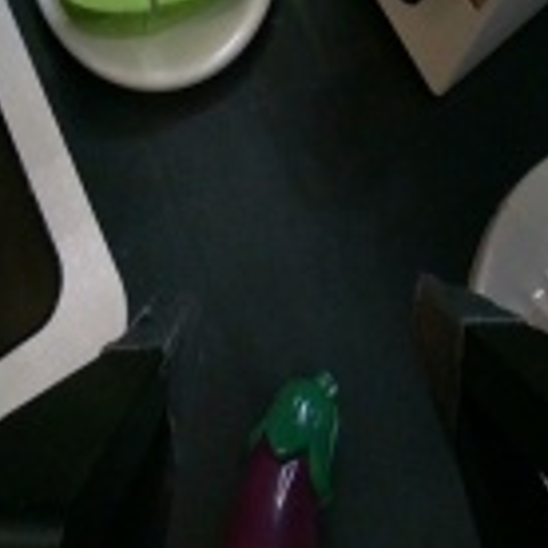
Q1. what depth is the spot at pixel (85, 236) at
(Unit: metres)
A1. about 0.206 metres

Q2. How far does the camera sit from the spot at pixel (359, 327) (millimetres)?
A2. about 228 millimetres

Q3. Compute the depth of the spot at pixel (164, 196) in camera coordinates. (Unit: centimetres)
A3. about 23.0 centimetres

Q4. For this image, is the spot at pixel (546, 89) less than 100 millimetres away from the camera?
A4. no

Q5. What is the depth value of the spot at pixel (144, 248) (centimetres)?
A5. about 22.5 centimetres

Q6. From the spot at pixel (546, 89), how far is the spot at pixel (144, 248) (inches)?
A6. about 6.7 inches

